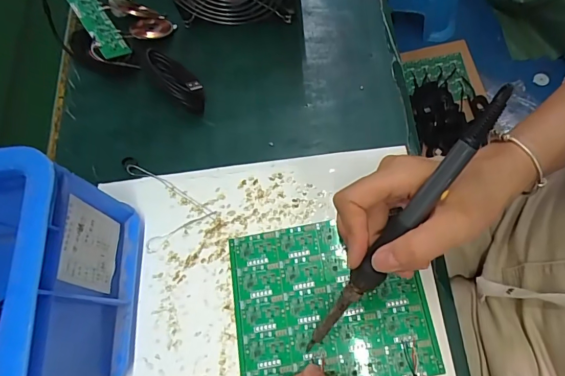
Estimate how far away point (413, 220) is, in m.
0.251
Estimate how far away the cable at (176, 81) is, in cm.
37.4
